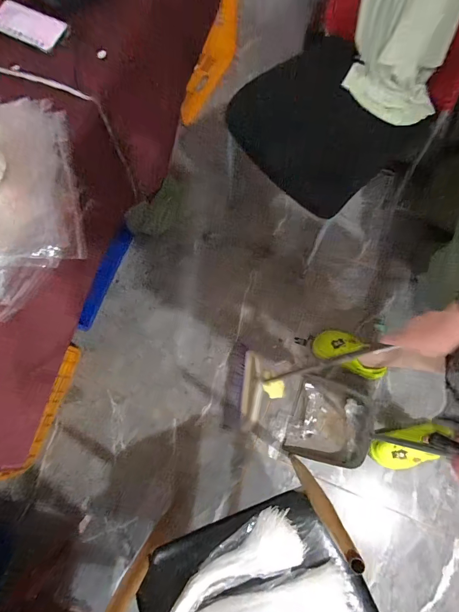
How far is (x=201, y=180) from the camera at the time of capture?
1637 mm

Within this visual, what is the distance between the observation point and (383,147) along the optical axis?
1140mm

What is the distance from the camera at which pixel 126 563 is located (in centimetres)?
97.6

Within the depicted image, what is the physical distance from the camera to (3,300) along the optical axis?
1.828 ft

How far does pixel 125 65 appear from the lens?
93.8 centimetres

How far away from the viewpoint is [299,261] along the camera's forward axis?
1.35 meters

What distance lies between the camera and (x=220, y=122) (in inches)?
68.89

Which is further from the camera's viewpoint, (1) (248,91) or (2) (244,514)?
(1) (248,91)

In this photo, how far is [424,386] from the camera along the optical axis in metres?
1.10

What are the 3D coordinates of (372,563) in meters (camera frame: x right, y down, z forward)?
(0.480, 0.865, 0.957)

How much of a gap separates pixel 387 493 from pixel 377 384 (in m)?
0.38

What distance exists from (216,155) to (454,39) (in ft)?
3.90

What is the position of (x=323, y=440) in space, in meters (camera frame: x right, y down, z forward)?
(0.337, 0.482, 1.065)

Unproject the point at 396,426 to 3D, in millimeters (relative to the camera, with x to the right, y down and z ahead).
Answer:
(608, 442, 1085)

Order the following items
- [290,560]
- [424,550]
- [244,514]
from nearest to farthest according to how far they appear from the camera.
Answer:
[290,560] < [244,514] < [424,550]

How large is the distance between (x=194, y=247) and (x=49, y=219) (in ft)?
2.61

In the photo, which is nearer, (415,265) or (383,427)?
(383,427)

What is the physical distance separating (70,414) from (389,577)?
4.087 ft

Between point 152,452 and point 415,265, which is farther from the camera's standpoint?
point 415,265

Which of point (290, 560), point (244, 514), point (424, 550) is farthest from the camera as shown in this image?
point (424, 550)

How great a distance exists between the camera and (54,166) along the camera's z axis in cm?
60.3

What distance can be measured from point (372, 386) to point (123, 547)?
3.438 ft

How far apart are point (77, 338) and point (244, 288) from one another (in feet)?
2.26
